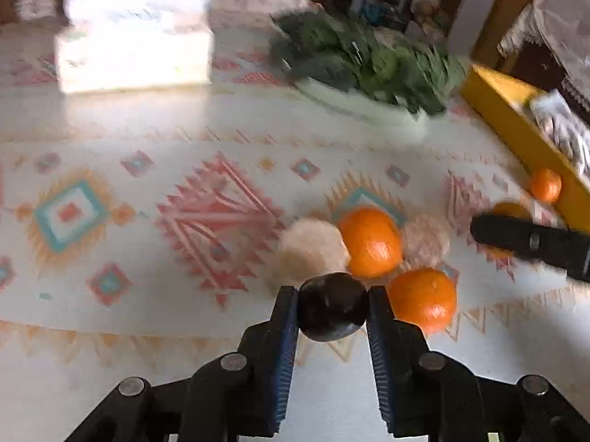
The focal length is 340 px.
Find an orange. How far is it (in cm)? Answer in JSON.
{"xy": [372, 240], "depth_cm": 15.9}
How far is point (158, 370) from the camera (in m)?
0.116
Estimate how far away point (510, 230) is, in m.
0.149
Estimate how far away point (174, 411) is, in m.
0.061
